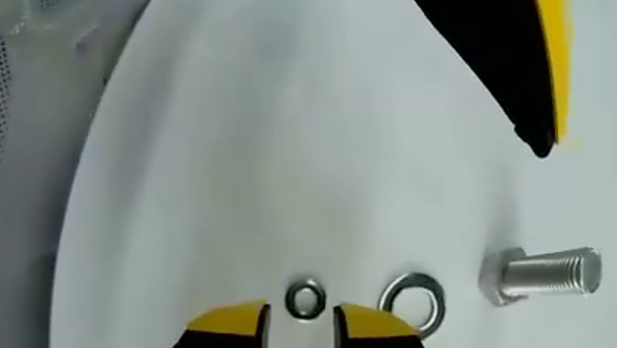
(1) Which of these is closer to the viewer: the small washer seen at 305,297 or the upright steel bolt seen at 539,276?
Solution: upright steel bolt
(2) Find the true width of the small washer seen at 305,297. In centimetres, please.
Solution: 1.9
(3) Compute the norm of the vector from the large washer seen at 411,300 to the small washer seen at 305,297. In centimetres, please.
Solution: 5.0
